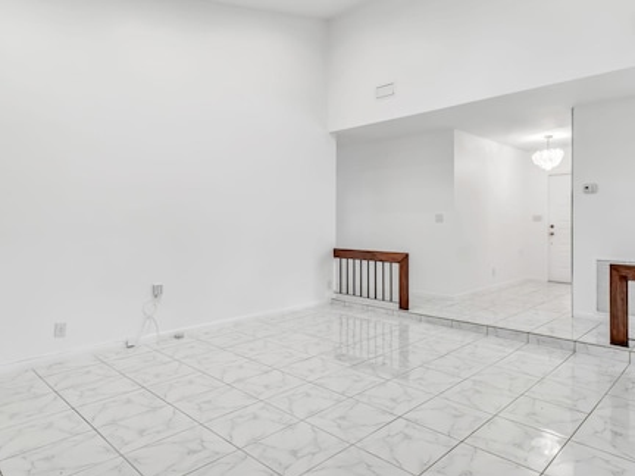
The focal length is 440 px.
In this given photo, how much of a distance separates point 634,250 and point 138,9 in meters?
5.94

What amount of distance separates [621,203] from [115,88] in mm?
5554

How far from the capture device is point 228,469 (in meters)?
2.42

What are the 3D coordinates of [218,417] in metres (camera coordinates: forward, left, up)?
(3.04, 0.64, -1.19)

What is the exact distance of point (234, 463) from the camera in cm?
247

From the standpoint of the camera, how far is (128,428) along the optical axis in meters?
2.98

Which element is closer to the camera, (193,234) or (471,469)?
(471,469)

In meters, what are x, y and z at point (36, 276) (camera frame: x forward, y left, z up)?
(4.39, 2.56, -0.35)

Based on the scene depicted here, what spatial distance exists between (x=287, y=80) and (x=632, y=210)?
14.8 ft

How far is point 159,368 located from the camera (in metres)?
4.12

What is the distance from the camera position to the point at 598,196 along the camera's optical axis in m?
4.80

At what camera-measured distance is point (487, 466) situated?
2.26 m

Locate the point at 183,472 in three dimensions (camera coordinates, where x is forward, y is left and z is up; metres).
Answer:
(2.42, 0.69, -1.22)

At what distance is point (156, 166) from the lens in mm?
5030

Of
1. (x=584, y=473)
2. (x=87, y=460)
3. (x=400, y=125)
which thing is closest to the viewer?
(x=584, y=473)

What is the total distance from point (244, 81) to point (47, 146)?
2.29m

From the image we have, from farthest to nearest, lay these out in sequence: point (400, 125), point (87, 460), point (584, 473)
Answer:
point (400, 125)
point (87, 460)
point (584, 473)

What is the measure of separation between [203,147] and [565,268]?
6543 mm

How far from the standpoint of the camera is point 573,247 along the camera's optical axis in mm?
5036

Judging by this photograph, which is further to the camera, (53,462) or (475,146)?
(475,146)

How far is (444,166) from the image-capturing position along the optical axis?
21.2 ft

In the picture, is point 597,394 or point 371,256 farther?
point 371,256

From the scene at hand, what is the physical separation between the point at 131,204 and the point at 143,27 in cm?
190
